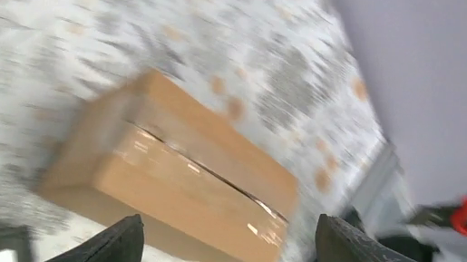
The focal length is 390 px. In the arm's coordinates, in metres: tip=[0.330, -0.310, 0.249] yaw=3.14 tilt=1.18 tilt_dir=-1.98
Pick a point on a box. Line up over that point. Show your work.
Box: at (157, 160)
Going straight down, the gripper lands at: (35, 226)
Offset right in the image ~ 0.038 m
Offset up in the image ~ 0.045 m
Image right, in the arm's axes = (cos(yaw), sin(yaw)) = (cos(3.14), sin(3.14)) = (-1.000, 0.002)
Image up, in the arm's axes = (-sin(yaw), cos(yaw)) = (-0.002, -1.000)
Move = offset right * image right + offset up * image up = 0.038 * (-1.000, 0.002) + 0.045 * (-0.002, -1.000) = (-0.038, -0.045) m
New position = tip + move = (0.330, -0.310) + (-0.038, -0.045) = (0.292, -0.355) m
Length of the move = sqrt((-0.038)**2 + (-0.045)**2) = 0.059 m
Lined up to begin with (within 0.02 m)? 0.059 >= 0.02, so no
